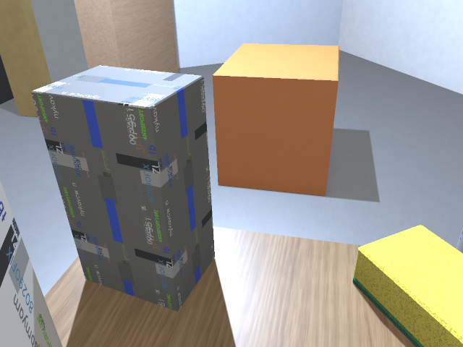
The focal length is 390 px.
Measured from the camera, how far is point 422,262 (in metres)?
0.291

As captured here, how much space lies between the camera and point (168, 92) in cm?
24.4

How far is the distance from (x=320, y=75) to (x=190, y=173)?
128.1cm

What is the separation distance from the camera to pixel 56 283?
33.5cm

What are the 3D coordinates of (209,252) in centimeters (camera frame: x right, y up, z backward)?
(-1.9, -6.9, -34.3)

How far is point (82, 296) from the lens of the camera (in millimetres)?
322

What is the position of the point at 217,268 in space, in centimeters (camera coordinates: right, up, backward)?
(-1.2, -8.4, -34.6)

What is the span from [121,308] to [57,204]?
150.0 cm

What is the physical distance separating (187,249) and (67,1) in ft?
10.585

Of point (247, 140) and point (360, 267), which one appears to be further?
point (247, 140)

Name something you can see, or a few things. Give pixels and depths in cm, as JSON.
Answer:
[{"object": "box", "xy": [133, 177], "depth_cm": 25.3}]

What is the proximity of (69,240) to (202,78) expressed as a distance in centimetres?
135.4

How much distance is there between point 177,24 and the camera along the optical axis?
10.886 ft

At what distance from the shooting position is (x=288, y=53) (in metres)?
1.771

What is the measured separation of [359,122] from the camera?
92.01 inches

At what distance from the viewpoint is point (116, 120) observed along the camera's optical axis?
0.773ft

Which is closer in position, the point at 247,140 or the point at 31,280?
the point at 31,280

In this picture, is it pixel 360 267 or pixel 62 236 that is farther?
pixel 62 236
